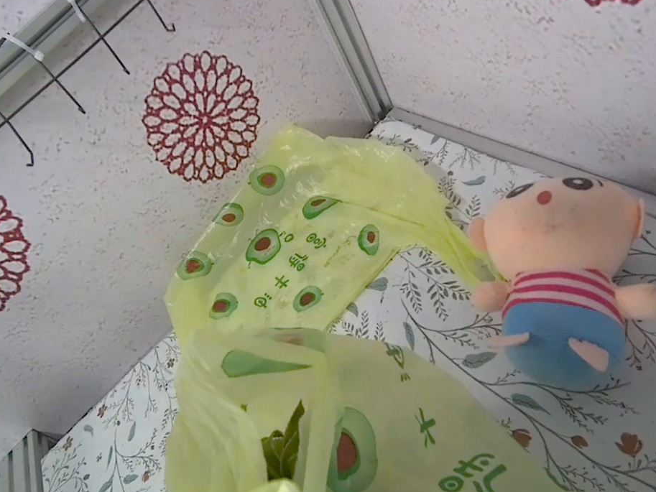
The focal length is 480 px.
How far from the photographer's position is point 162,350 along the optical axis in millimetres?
688

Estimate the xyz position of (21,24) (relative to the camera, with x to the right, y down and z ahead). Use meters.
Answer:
(-0.340, -0.228, 0.518)

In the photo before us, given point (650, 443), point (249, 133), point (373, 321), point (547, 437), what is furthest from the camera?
point (249, 133)

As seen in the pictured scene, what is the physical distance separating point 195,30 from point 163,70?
0.064 m

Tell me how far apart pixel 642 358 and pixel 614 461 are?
83 millimetres

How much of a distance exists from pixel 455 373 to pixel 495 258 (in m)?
0.108

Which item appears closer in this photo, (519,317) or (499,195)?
(519,317)

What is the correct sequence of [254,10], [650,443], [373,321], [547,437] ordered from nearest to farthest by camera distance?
[650,443] < [547,437] < [373,321] < [254,10]

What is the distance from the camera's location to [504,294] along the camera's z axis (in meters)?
0.428

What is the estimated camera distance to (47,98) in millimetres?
566

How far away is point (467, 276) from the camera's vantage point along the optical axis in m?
0.521

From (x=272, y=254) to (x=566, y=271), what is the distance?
401mm

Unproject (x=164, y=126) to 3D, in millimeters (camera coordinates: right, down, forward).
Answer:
(-227, -153, 656)

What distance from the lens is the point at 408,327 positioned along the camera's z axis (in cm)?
52.0

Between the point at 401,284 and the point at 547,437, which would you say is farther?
the point at 401,284

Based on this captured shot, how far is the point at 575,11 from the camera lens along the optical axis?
1.439 ft

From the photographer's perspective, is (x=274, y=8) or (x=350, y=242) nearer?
(x=350, y=242)

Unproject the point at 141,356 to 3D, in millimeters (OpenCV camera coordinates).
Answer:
(-311, 171, 774)

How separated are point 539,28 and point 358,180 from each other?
273mm

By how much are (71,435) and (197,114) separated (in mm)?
470

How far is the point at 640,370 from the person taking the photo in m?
0.398

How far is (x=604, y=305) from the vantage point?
1.232ft

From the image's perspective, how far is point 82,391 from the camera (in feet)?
2.434
